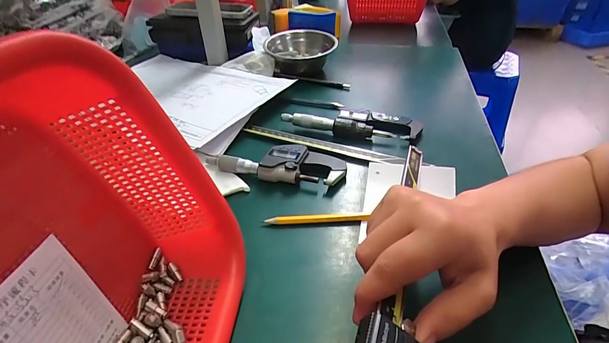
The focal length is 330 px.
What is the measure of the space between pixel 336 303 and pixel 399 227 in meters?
0.100

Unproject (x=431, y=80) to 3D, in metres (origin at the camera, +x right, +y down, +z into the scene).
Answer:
(0.394, -0.284, 1.024)

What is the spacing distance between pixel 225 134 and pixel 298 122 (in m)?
0.096

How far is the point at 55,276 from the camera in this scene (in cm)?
19.0

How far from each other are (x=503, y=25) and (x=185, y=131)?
1115mm

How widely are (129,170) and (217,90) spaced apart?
0.294 meters

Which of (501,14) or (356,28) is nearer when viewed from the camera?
(356,28)

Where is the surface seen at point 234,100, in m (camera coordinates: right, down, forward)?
(-0.101, -0.103, 0.474)

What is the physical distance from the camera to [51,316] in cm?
18.4

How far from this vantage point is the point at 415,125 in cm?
42.8

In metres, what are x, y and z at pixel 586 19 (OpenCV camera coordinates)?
(1.760, -0.950, 2.057)

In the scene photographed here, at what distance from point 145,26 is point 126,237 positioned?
50.4 centimetres

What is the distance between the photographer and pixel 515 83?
1141 millimetres

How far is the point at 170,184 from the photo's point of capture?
24.3 centimetres

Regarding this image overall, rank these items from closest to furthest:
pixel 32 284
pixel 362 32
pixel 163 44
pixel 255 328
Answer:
pixel 32 284 → pixel 255 328 → pixel 163 44 → pixel 362 32

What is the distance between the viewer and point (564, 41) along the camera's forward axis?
206.7 centimetres

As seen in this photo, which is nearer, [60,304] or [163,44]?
[60,304]

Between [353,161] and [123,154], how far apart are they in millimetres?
250

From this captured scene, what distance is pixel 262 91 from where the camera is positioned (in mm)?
489

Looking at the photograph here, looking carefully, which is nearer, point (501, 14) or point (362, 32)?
point (362, 32)

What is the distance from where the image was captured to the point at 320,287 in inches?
10.74

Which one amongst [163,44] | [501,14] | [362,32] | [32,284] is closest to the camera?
[32,284]

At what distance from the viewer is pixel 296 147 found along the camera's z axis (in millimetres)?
382
